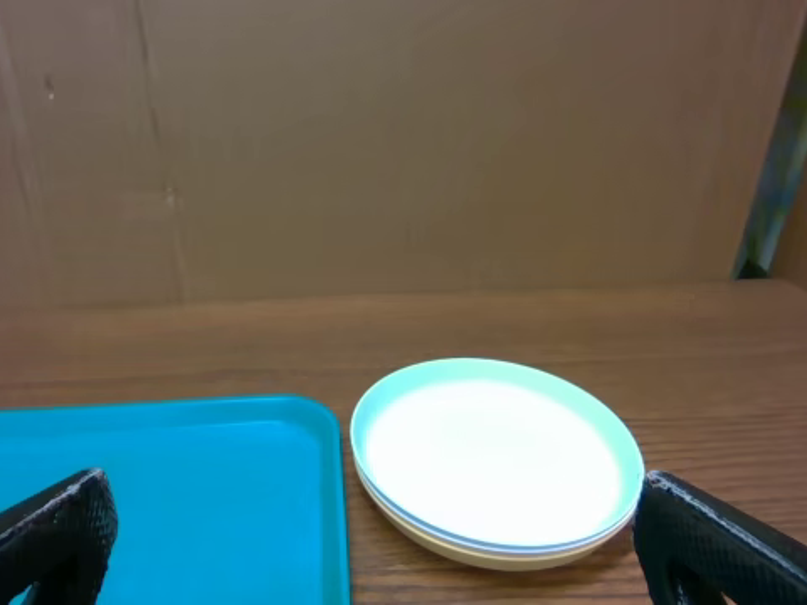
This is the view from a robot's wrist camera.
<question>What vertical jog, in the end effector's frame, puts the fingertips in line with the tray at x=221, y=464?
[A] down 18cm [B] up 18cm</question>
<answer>A</answer>
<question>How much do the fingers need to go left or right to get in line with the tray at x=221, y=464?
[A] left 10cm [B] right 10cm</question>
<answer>A</answer>
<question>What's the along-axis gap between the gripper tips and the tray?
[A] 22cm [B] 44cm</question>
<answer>A</answer>
